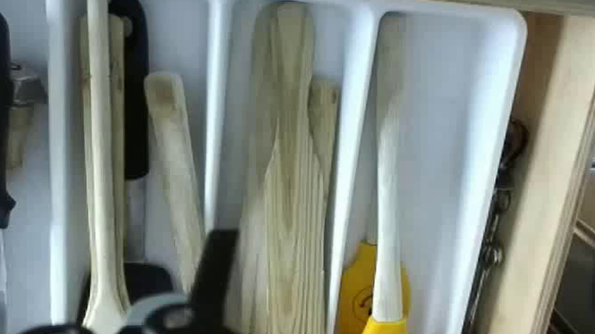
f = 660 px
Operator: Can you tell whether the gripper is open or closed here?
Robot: I can't tell for sure, because only a blurry dark part of it shows at the bottom edge.
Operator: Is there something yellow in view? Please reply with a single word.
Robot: Yes
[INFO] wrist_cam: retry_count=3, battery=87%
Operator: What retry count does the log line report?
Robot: The log line reports a retry count of 3.
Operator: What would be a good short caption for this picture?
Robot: Kitchen utensils in a drawer organizer
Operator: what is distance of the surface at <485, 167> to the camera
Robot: roughly 17 in
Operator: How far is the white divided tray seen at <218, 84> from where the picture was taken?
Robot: roughly 16 in
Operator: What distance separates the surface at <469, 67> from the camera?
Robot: roughly 17 in
